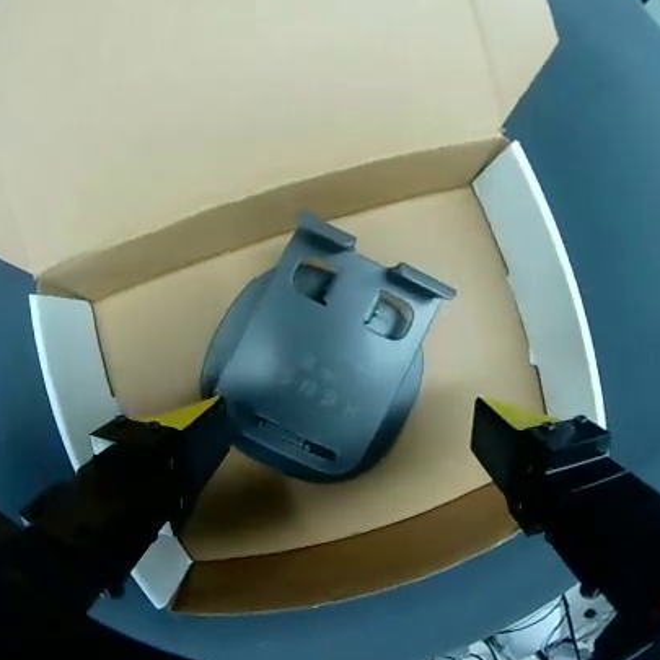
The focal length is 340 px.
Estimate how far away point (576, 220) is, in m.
0.16
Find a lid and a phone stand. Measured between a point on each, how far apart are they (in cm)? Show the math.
Lid: pixel (222, 64), depth: about 8.6 cm
Phone stand: pixel (320, 380), depth: about 12.7 cm
Gap in the image plane: about 10.9 cm
Depth gap = 12.7 - 8.6 = 4.1 cm
Total distance = sqrt(gap in the image plane^2 + depth gap^2) = sqrt(10.9^2 + 4.1^2) = 11.6 cm
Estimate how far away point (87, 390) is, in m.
0.11
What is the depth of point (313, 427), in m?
0.12
